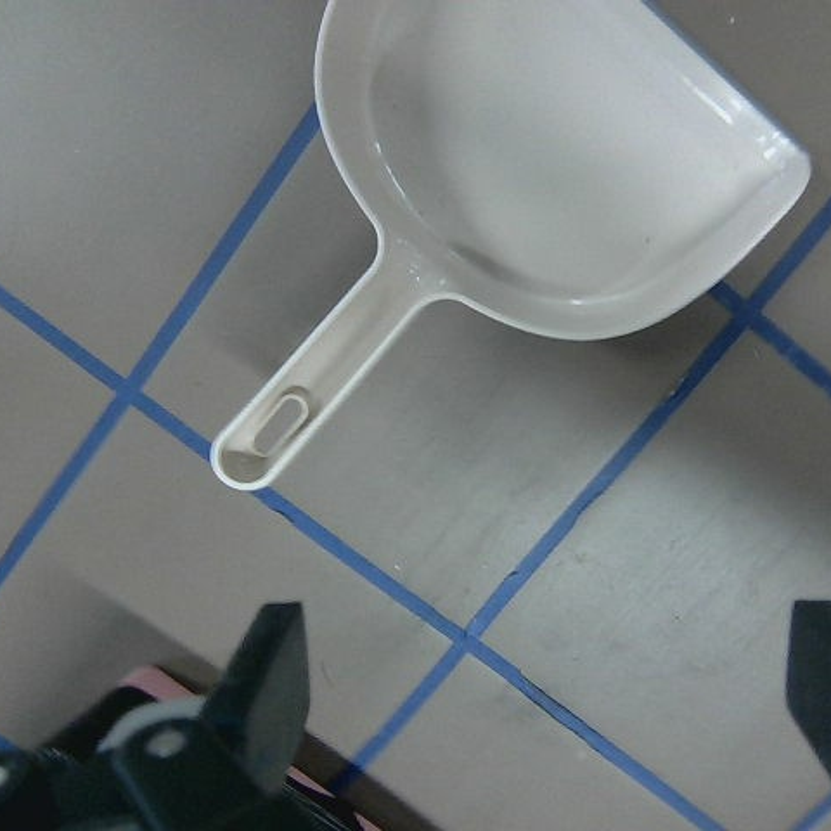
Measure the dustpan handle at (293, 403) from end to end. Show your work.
True size ~ 13.5 cm
Edges: (223, 481), (417, 269)
Size in pixels = sqrt((417 - 223)**2 + (481 - 269)**2) = 287 px
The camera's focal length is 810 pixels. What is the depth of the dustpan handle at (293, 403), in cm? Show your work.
Distance = focal length * true size / size in pixels = 810 * 13.5 / 287 = 38.1 cm
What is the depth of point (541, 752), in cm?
48.0
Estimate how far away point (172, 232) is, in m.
0.43
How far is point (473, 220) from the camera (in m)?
0.42
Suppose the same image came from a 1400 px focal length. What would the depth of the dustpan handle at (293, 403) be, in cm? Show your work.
Distance = focal length * true size / size in pixels = 1400 * 13.5 / 287 = 65.9 cm
